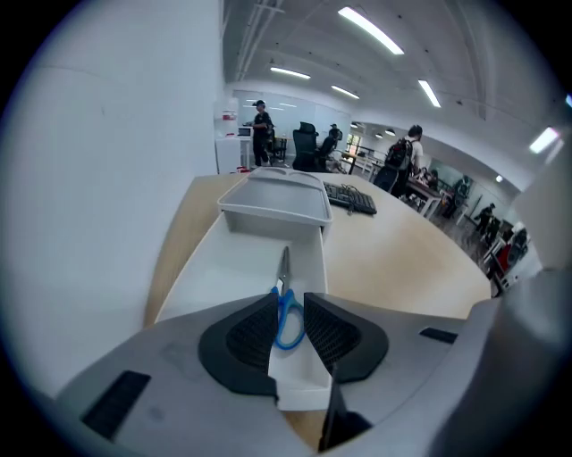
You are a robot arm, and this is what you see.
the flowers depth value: not in this picture
the box floor distance from lens: 19.9 centimetres
distance from camera to point <319, 170>: 202.8 centimetres
